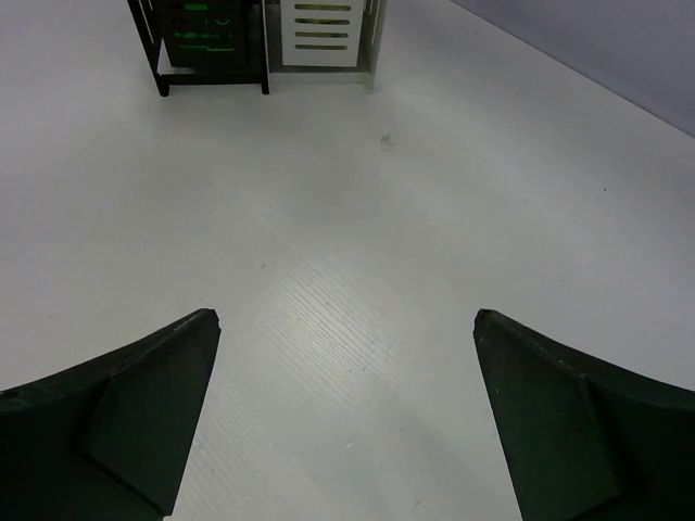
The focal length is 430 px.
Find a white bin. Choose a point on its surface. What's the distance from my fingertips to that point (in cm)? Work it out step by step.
Where the fingertips would meet: at (343, 318), depth ~ 14.9 cm
White bin: at (321, 29), depth ~ 39.1 cm
Forward = object depth - fingertip depth = 39.1 - 14.9 = 24.2 cm
Right of the fingertips ~ -2.0 cm
Down from the fingertips ~ -23.2 cm
Total distance = sqrt(forward**2 + right**2 + down**2) = sqrt(24.2**2 + (-2.0)**2 + (-23.2)**2) = 33.6 cm
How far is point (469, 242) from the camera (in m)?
0.360
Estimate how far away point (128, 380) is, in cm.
9.1
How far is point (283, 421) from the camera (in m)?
0.277
